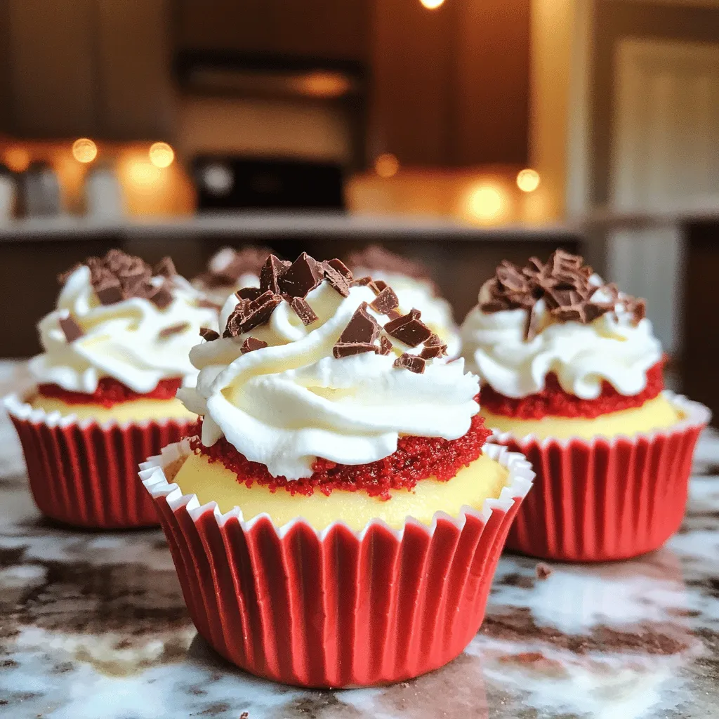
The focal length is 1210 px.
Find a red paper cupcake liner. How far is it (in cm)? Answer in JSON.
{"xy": [335, 582], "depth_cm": 21.1}
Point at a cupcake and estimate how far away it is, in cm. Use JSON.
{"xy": [334, 484], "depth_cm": 21.3}
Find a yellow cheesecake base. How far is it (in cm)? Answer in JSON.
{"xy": [340, 500], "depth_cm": 21.3}
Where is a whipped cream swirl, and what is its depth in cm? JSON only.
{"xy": [322, 392], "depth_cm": 21.6}
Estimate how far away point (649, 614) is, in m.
0.241
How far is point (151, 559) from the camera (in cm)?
26.9
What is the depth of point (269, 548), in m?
0.209
